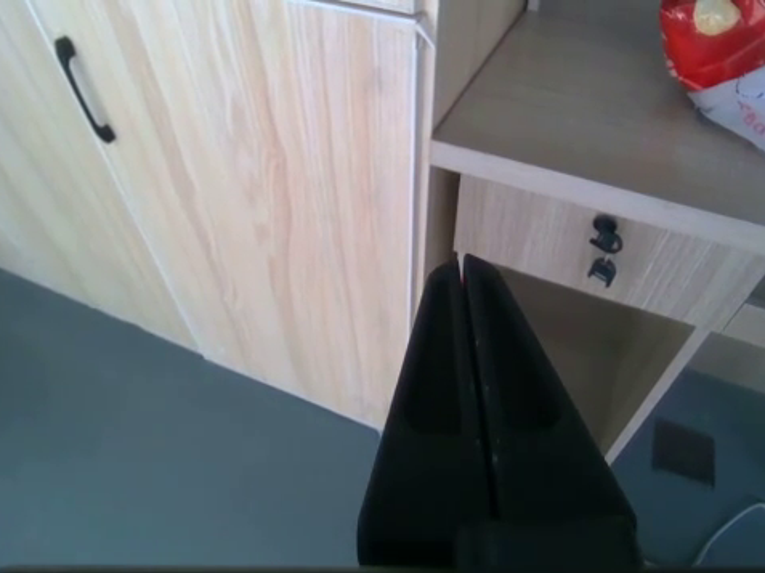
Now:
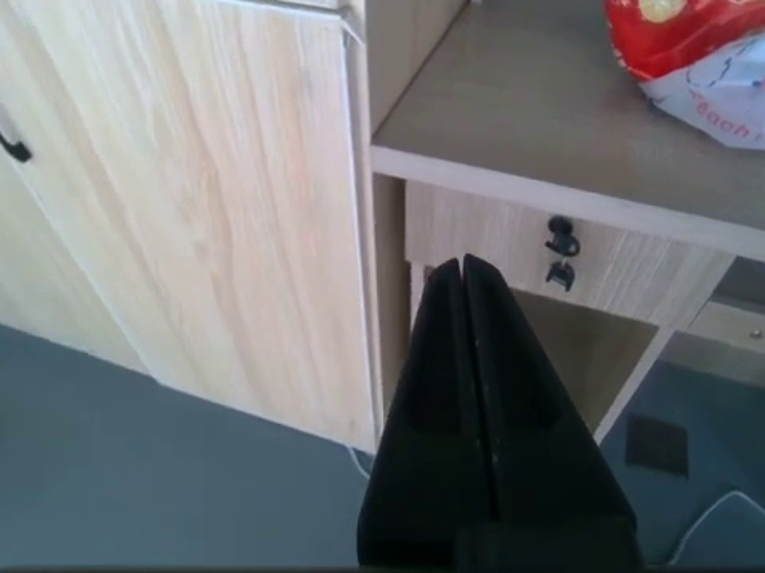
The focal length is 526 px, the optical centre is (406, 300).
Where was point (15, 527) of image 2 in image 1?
[66, 485]
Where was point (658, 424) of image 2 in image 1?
[686, 432]
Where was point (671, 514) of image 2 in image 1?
[694, 520]
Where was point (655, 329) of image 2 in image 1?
[690, 329]
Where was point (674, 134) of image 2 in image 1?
[720, 142]
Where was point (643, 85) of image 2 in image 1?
[692, 95]
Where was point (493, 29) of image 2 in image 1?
[548, 36]
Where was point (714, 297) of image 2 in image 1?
[750, 300]
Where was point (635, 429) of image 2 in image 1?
[662, 434]
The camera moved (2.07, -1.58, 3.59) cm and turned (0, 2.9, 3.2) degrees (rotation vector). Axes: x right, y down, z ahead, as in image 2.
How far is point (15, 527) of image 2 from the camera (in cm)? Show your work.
Same point in image 1: (66, 485)
Lens distortion: small
With the camera's turn undone = (66, 485) rotated by (0, -2.9, -3.2) degrees = (38, 512)
Shift in x = 38 - 15 = 23 px
Pixels from centre = 38 - 406 = -368 px
Depth = (focal length * move right - pixels from centre * move ahead) / shift = (526 * 2.07 - (-368) * 3.59) / 23 = (1088.82 - (-1321.12)) / 23 = 2409.94 / 23 = 104.8 cm
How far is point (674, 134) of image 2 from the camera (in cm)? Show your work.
Same point in image 1: (720, 142)
Lens distortion: small
With the camera's turn undone = (720, 142) rotated by (0, -2.9, -3.2) degrees = (676, 130)
Shift in y = 130 - 134 = -4 px, too small to triangulate
Depth by eye ~ 47.2 cm
